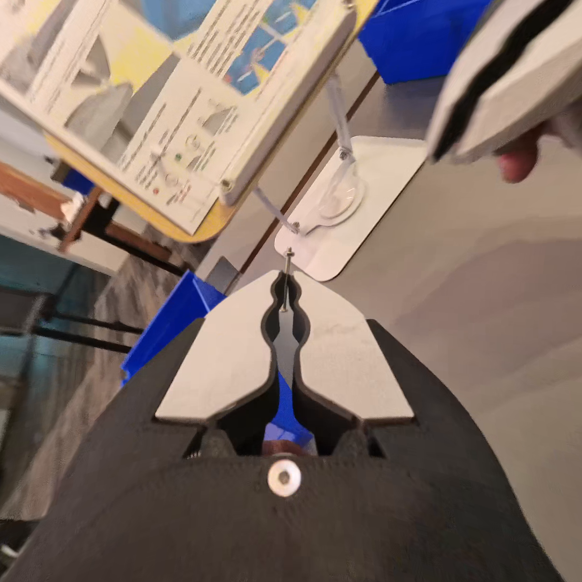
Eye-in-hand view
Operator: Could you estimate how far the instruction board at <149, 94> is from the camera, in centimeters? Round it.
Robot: 27
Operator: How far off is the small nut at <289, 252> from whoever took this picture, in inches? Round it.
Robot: 6
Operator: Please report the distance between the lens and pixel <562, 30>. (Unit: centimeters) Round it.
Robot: 10
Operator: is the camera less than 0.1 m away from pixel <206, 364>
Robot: Yes
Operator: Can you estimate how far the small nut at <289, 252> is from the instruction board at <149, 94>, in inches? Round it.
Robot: 10
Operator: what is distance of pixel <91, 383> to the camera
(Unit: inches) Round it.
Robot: 109
